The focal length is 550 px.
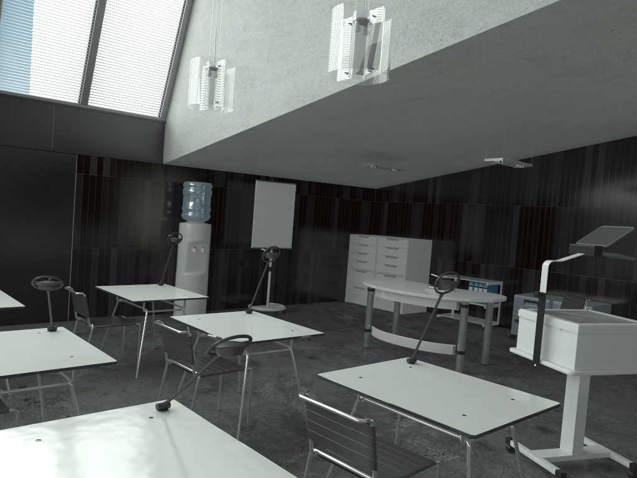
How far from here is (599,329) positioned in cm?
306

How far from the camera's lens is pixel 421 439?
3.68 m

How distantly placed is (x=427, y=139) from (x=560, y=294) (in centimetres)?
283

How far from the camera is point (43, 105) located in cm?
620

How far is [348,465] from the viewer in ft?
7.46

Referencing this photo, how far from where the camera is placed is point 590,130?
629 cm

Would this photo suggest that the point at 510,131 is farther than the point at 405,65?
Yes

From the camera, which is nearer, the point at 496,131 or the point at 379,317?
the point at 496,131

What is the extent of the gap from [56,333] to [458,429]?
92.8 inches

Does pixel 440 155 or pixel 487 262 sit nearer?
pixel 440 155

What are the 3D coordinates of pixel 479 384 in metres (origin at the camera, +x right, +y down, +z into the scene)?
(0.80, 0.72, 2.73)

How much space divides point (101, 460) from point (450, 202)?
7531 millimetres

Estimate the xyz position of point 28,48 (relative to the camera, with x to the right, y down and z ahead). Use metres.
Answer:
(-3.12, -2.04, 5.93)

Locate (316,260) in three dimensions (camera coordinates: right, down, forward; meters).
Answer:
(-0.03, 0.35, 9.03)

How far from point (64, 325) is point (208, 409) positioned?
3162 mm

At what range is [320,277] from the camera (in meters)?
9.12

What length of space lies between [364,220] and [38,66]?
552 cm

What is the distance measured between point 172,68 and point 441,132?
11.3 feet

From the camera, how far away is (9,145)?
19.7ft

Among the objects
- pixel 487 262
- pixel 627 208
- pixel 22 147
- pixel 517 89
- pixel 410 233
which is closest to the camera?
pixel 517 89

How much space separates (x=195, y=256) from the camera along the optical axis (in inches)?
280

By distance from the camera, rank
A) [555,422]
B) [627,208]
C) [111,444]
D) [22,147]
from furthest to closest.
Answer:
[627,208]
[22,147]
[555,422]
[111,444]

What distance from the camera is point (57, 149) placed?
20.7 ft
